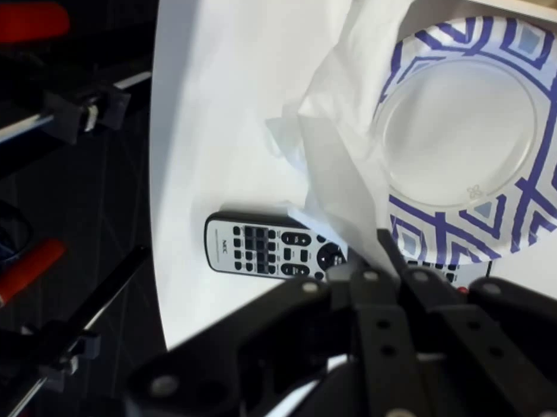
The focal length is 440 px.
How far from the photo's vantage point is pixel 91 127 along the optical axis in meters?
0.229

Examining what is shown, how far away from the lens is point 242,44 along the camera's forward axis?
27.6cm

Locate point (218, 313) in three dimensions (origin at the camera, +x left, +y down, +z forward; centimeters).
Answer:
(5.3, 9.3, 38.9)

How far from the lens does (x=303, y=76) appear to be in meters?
0.278

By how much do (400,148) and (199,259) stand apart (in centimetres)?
18.4

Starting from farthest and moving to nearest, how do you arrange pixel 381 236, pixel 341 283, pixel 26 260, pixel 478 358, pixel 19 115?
pixel 26 260 → pixel 19 115 → pixel 381 236 → pixel 341 283 → pixel 478 358

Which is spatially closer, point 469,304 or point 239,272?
point 469,304

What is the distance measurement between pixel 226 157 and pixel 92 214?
1.142 metres

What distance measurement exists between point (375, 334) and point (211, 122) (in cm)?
23.7

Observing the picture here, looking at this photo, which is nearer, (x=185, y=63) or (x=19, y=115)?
(x=19, y=115)

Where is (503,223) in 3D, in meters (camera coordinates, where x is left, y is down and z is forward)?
(-0.142, 0.010, 0.272)

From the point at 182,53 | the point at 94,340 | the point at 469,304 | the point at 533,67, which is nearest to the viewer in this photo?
the point at 469,304

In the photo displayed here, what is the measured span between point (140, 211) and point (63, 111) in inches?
44.74

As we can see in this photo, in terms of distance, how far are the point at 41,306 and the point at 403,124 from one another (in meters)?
1.577

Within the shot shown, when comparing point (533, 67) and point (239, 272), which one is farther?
point (239, 272)

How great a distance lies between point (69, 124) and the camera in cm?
21.2

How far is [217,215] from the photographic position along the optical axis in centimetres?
32.8

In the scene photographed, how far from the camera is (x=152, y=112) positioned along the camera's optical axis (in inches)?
12.08

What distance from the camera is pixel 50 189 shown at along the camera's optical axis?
4.267 ft

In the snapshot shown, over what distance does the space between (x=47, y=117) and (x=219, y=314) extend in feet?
0.769

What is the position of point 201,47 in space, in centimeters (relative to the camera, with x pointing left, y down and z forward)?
(4.9, -10.4, 28.0)

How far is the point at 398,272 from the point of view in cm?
13.2

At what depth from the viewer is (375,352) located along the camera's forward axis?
8.8 cm
